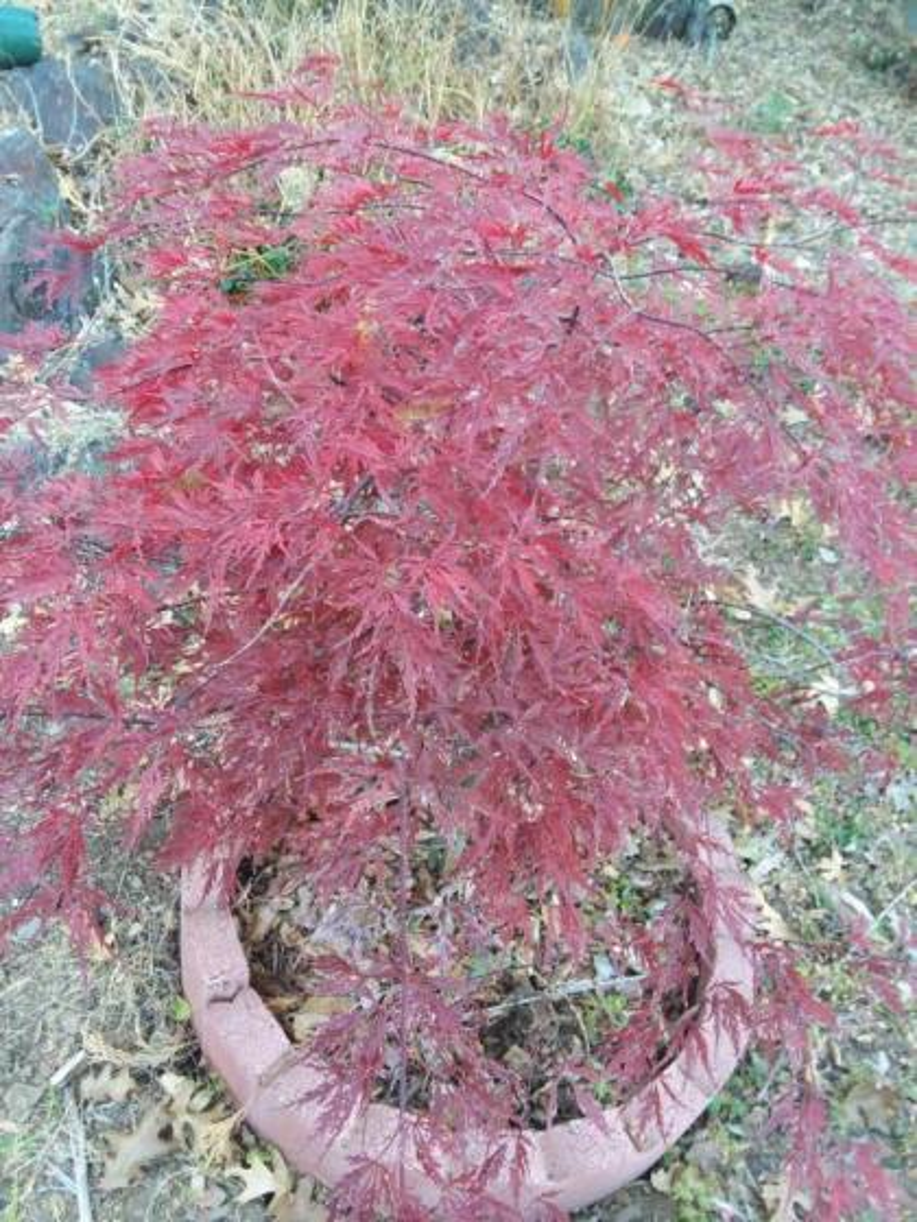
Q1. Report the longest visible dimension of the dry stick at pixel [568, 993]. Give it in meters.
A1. 0.15

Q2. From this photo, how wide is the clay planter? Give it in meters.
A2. 0.42

